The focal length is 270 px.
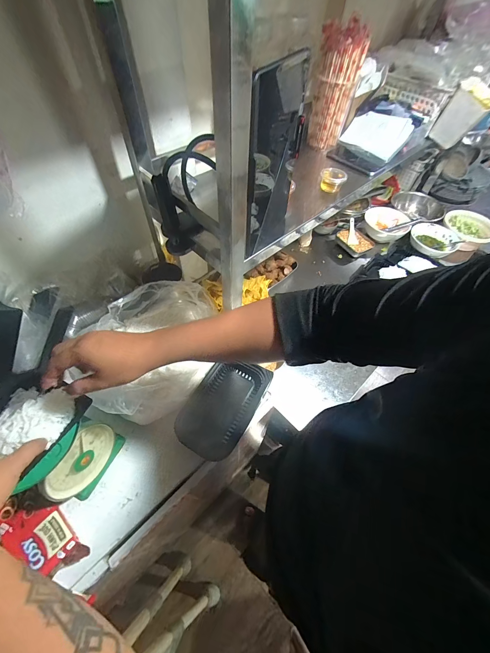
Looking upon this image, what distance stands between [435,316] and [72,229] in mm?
702

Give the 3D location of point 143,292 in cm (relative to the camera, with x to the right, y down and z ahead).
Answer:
(-23.2, -7.8, 61.8)

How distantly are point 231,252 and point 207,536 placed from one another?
1347mm

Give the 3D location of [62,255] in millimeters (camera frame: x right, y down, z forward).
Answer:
(-421, -164, 625)

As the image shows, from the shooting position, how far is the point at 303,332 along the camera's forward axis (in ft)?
1.14

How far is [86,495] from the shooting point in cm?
53.7

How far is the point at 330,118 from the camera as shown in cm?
69.2

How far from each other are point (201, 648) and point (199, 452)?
43.01 inches

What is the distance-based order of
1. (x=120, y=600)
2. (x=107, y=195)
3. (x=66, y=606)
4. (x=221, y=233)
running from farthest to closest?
(x=120, y=600) > (x=107, y=195) > (x=221, y=233) > (x=66, y=606)

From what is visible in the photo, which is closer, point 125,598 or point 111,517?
point 111,517

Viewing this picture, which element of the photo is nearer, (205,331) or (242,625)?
(205,331)

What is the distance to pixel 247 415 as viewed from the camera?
0.60m

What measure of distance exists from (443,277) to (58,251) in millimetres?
720

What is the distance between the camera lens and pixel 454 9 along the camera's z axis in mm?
856

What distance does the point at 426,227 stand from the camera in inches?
44.36

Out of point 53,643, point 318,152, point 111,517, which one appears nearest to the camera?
point 53,643

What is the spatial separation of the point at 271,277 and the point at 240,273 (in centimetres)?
46.4

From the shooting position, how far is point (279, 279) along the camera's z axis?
0.97 metres

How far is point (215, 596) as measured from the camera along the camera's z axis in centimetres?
112.9

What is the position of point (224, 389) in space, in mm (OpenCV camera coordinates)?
(-47, 146, 624)

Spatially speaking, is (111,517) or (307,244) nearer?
(111,517)

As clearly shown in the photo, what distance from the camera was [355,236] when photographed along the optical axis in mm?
1113

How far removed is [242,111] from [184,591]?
160.6 cm
